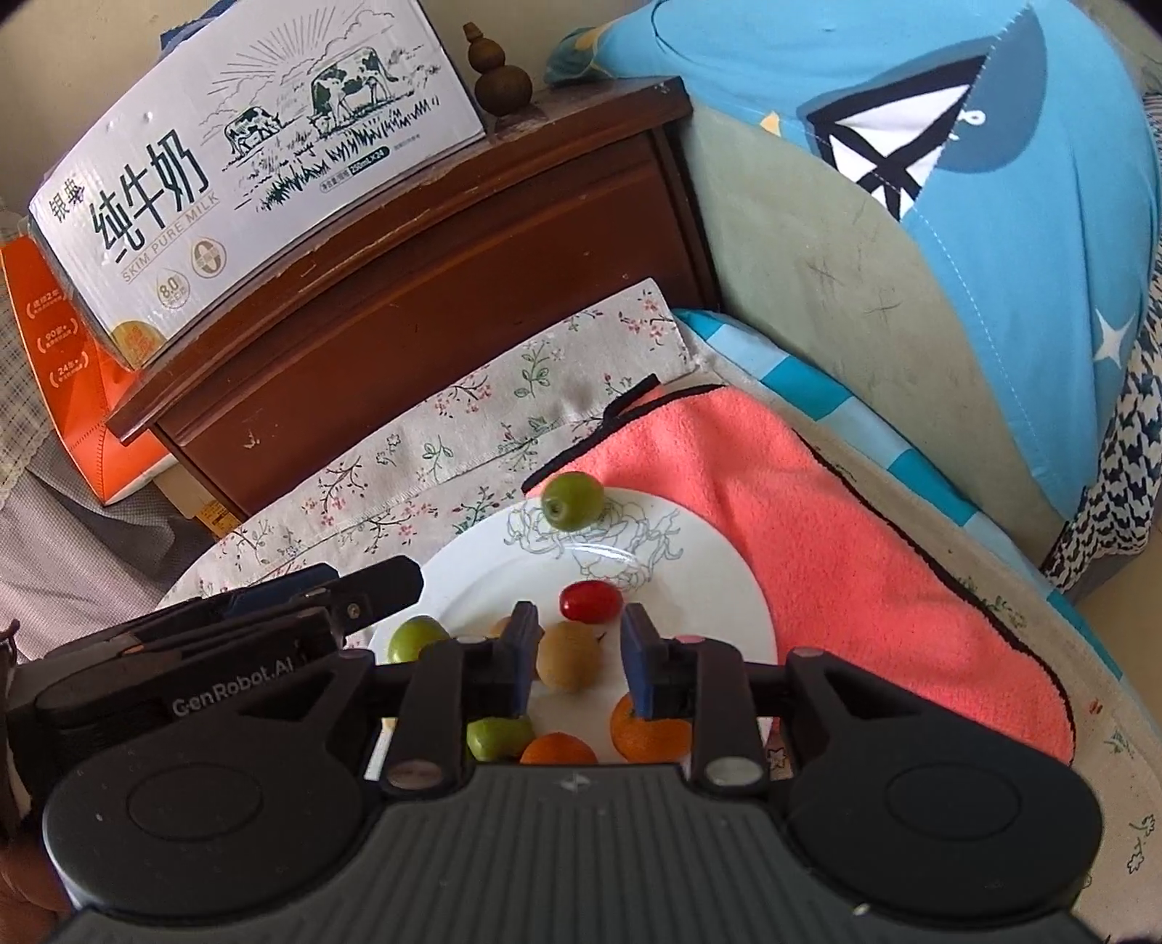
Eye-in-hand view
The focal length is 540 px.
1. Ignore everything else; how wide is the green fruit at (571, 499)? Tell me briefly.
Looks like 1.2 inches.
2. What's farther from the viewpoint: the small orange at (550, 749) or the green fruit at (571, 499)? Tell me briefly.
Farther: the green fruit
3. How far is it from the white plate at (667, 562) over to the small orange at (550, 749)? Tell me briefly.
Best guess: 3.8 inches.
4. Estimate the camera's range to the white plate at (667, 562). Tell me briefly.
Looks like 9.2 inches.
